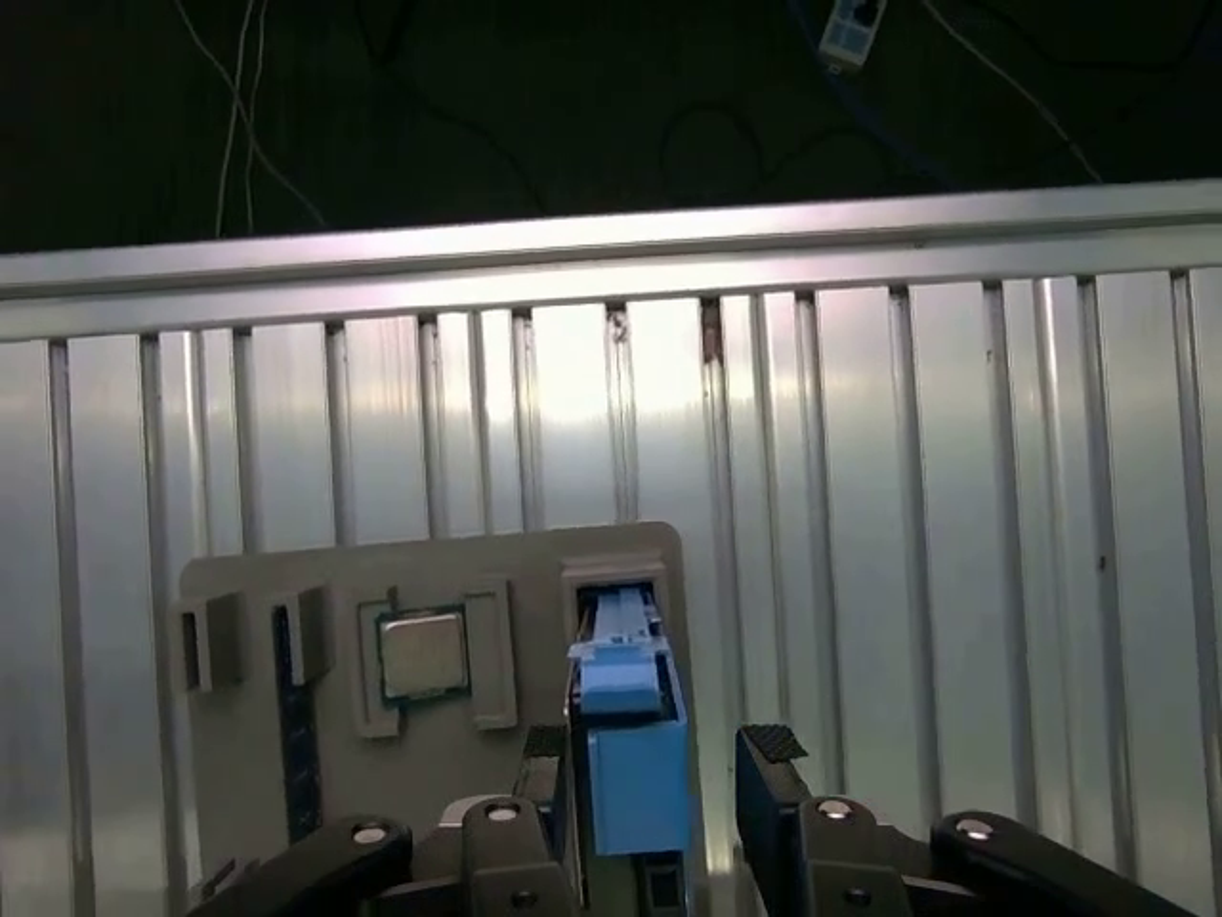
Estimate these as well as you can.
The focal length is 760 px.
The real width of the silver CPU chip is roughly 0.03 metres.
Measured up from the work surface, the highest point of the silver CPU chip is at 0.02 metres.
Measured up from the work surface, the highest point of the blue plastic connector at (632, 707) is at 0.16 metres.
